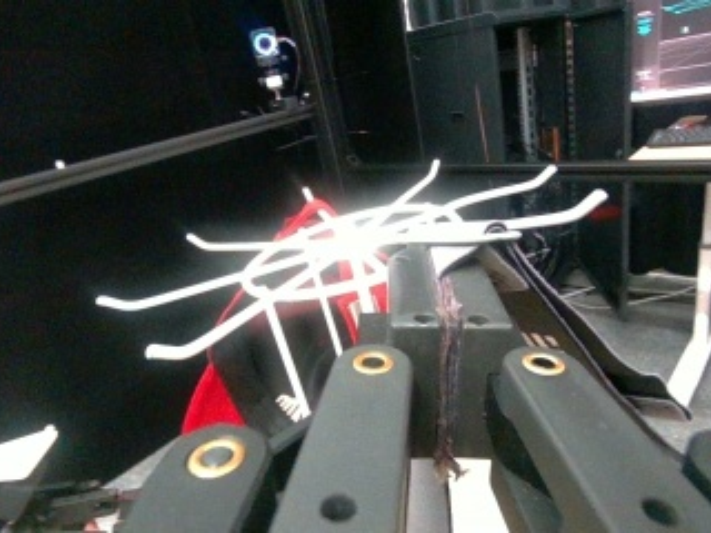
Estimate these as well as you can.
Need to know if pixel (114,161) is further from the camera than the dark cap seen at (258,352). Write 1 for yes and 0 for no.
Answer: 1
Need to know if pixel (672,238) is further from the camera than pixel (94,469). Write 1 for yes and 0 for no.
Answer: 1
Need to know if pixel (325,163) is further from the camera than pixel (443,389). Write 1 for yes and 0 for no.
Answer: 1
Is distance camera to pixel (14,136) smaller than 80 cm? Write 1 for yes and 0 for no.
Answer: 0
For this image, is pixel (103,52) less than 270 cm away from the camera? Write 1 for yes and 0 for no.
Answer: 1
Please estimate how far pixel (103,52) lies from the dark cap seen at (258,352). (in cm)
Answer: 105.4
How far off is pixel (672,238) from pixel (114,161)? (in cm)
Answer: 199.7
